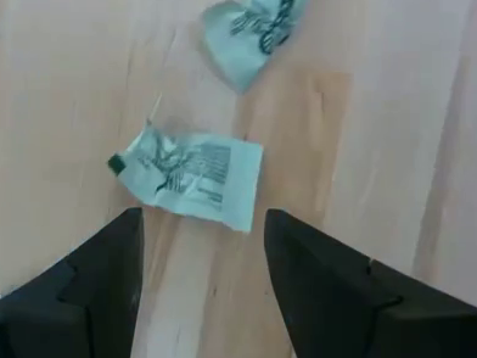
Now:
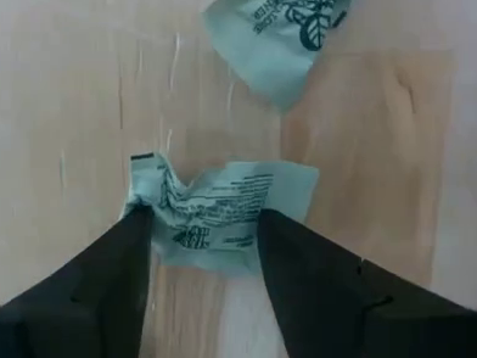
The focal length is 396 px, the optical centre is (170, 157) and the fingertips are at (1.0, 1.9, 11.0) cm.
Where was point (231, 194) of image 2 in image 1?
[202, 157]
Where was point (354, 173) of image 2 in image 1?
[280, 149]
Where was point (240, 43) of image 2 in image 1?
[220, 38]
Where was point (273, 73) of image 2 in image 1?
[237, 64]
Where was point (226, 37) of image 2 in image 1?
[213, 33]
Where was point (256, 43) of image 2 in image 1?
[230, 41]
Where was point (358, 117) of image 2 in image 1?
[287, 108]
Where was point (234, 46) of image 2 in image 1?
[216, 40]
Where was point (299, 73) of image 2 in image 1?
[254, 68]
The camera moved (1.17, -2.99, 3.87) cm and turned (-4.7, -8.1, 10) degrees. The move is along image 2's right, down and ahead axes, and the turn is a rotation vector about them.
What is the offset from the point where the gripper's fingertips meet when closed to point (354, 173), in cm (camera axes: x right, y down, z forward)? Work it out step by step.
Match in image 1: (280, 149)
Lens distortion: small
With the camera's turn undone = (280, 149) rotated by (4.7, 8.1, -10) degrees = (338, 90)
Parallax in y = 90 - 173 = -83 px
Pixels from centre = 90 - 157 = -67 px
Depth = (focal length * move down - pixels from centre * move ahead) / parallax = (396 * (-2.99) - (-67) * 3.87) / (-83) = (-1184.04 - (-259.29)) / (-83) = -924.75 / (-83) = 11.1 cm
Right of the camera = (x - centre x) * depth / focal length = (354 - 170) * 11.1 / 396 = 5.2 cm
Down from the camera = (y - centre y) * depth / focal length = (173 - 157) * 11.1 / 396 = 0.4 cm
Offset = (right, down, depth) - fingertips = (5.2, 0.4, 11.1) - (1.0, 1.9, 11.0) = (4.2, -1.5, 0.1) cm
Would the fingertips close on that exact spot? maybe
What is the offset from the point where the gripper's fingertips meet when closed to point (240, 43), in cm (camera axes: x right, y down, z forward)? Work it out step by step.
Match in image 1: (220, 38)
Lens distortion: small
With the camera's turn undone = (220, 38) rotated by (4.7, 8.1, -10) degrees = (255, -14)
Parallax in y = -14 - 43 = -57 px
Pixels from centre = -14 - 157 = -171 px
Depth = (focal length * move down - pixels from centre * move ahead) / parallax = (396 * (-2.99) - (-171) * 3.87) / (-57) = (-1184.04 - (-661.77)) / (-57) = -522.27 / (-57) = 9.2 cm
Right of the camera = (x - centre x) * depth / focal length = (240 - 170) * 9.2 / 396 = 1.6 cm
Down from the camera = (y - centre y) * depth / focal length = (43 - 157) * 9.2 / 396 = -2.6 cm
Offset = (right, down, depth) - fingertips = (1.6, -2.6, 9.2) - (1.0, 1.9, 11.0) = (0.6, -4.5, -1.8) cm
Would the fingertips close on that exact spot? no
